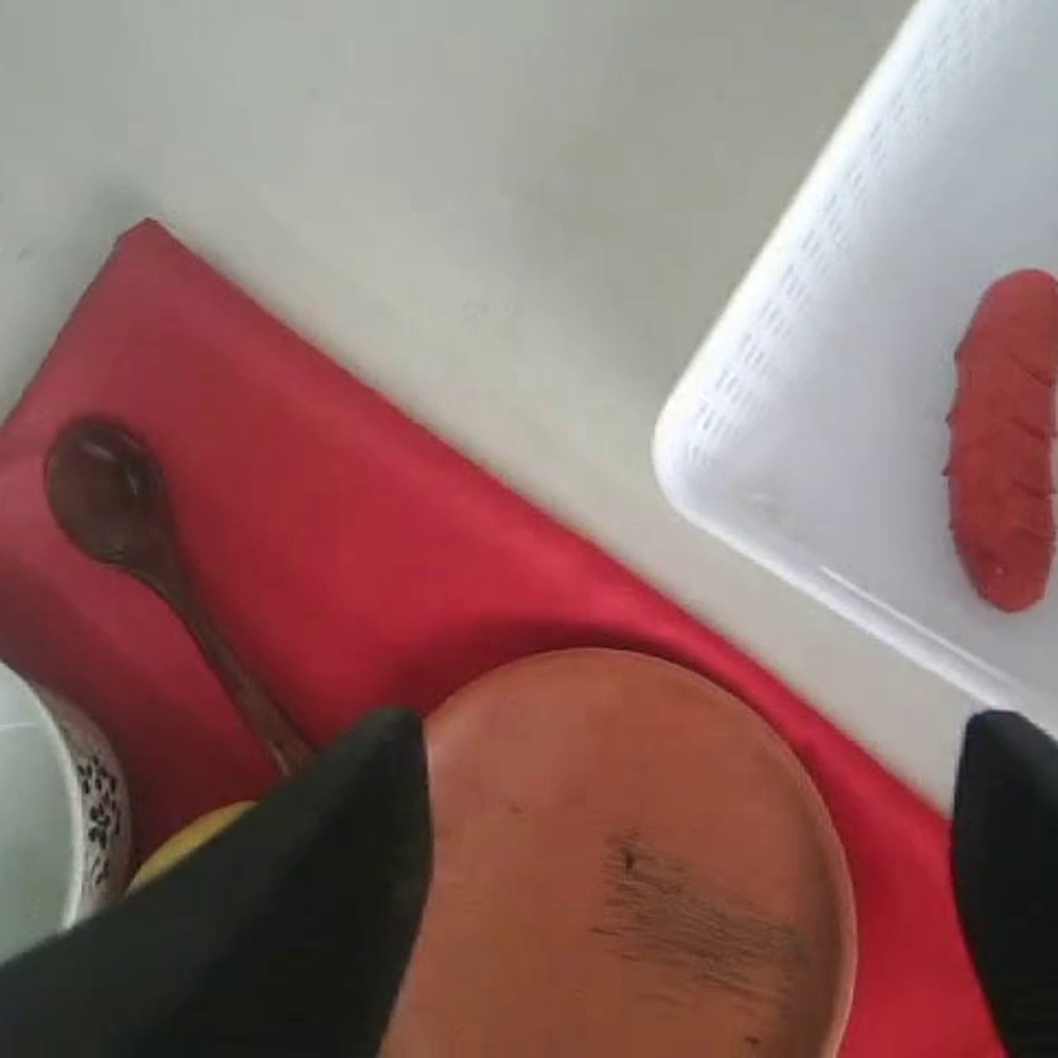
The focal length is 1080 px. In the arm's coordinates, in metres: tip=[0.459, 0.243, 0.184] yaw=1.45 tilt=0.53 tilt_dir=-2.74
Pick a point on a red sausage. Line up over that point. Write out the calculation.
Red sausage: pixel (1012, 347)
Spot straight below the gripper: (876, 669)
Gap right in the picture ≈ 0.038 m
Gap up in the picture ≈ 0.091 m
Picture right, in the arm's axes = (cos(yaw), sin(yaw)) = (cos(1.45), sin(1.45)) = (0.121, 0.993)
Picture up, in the arm's axes = (-sin(yaw), cos(yaw)) = (-0.993, 0.121)
Move = gap right × picture right + gap up × picture up = 0.038 × (0.121, 0.993) + 0.091 × (-0.993, 0.121) = (-0.086, 0.049) m
Goal = tip + move = (0.459, 0.243) + (-0.086, 0.049) = (0.373, 0.292) m
Distance to move = √((-0.086)² + 0.049²) = 0.099 m
Lined up already (within 0.02 m)? 0.099 ≥ 0.02, so no
